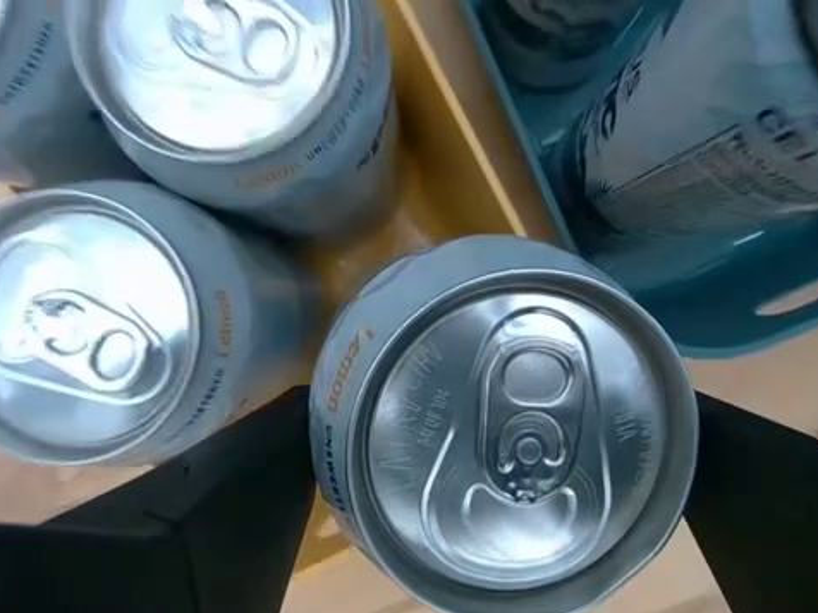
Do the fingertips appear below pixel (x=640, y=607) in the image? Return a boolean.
False.
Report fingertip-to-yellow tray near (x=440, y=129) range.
9.5 cm.
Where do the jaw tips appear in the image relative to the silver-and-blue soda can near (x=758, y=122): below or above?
Below.
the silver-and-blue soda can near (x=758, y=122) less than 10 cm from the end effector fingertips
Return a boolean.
True
